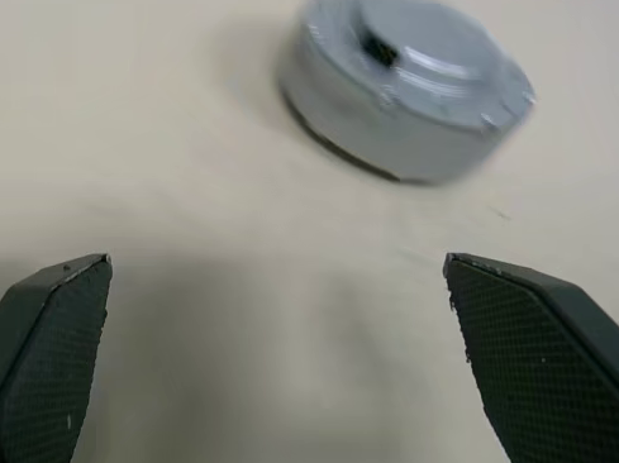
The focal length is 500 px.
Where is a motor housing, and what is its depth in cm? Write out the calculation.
Location: (365, 133)
Opposite edges: (295, 30), (507, 136)
Span in pixels = sqrt((507 - 295)**2 + (136 - 30)**2) = 237 px
True span ~ 7.7 cm
Distance from the camera = focal length * true span / span in pixels = 500 * 7.7 / 237 = 16.2 cm
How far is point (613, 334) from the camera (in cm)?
6.5
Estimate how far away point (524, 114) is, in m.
0.164
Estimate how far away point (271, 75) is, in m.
0.187
